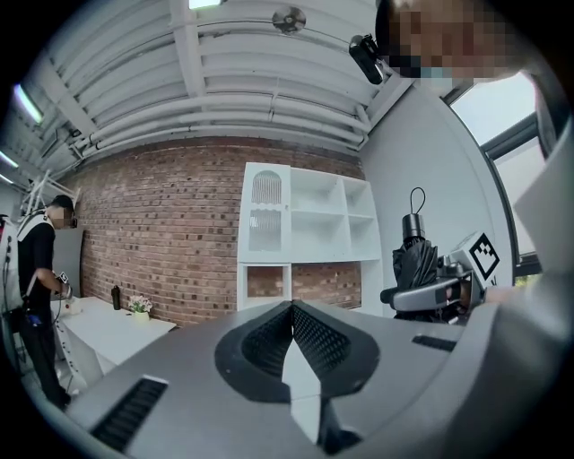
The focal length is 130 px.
Seen from the camera, pixel (230, 240) lies at a depth of 101 cm.
The range from the camera to pixel (177, 154) is 107 cm.
Pixel (230, 179) is farther from the camera than pixel (384, 308) by 33 cm.
From the lens, pixel (307, 120) is about 108 cm away.
Straight-line distance, pixel (230, 240) to pixel (304, 172): 76 cm.
Pixel (384, 308) and pixel (230, 179) are 164 cm apart.
